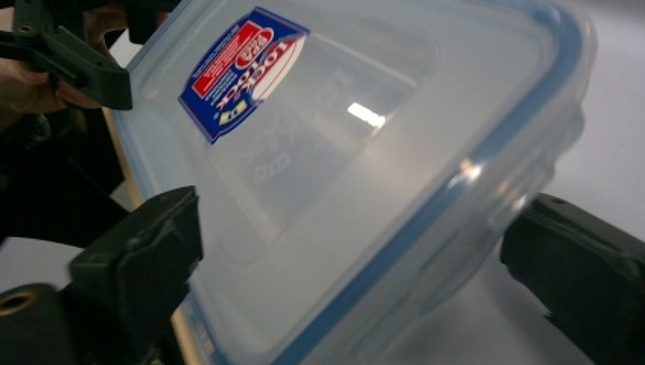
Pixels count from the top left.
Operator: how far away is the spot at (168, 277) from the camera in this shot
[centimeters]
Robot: Around 7.1 cm.
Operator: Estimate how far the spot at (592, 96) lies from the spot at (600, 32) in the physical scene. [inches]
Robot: Around 1.2 in.
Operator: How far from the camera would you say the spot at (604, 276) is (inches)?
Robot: Around 2.4 in.
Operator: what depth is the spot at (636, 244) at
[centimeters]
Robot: Around 6.2 cm.
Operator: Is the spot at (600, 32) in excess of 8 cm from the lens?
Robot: Yes.
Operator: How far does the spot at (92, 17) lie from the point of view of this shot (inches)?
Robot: Around 8.2 in.
